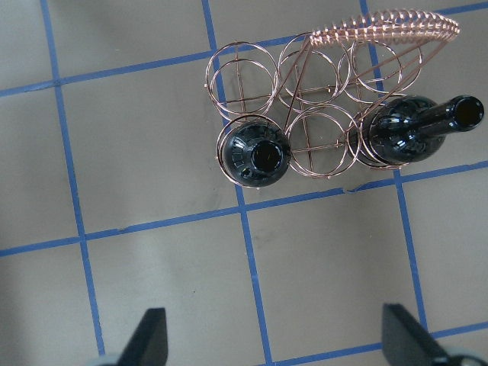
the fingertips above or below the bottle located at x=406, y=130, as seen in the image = below
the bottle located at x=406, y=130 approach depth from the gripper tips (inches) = 8.2
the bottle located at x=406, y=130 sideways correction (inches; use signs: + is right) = 5.9
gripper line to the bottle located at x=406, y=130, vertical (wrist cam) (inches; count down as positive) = -3.5
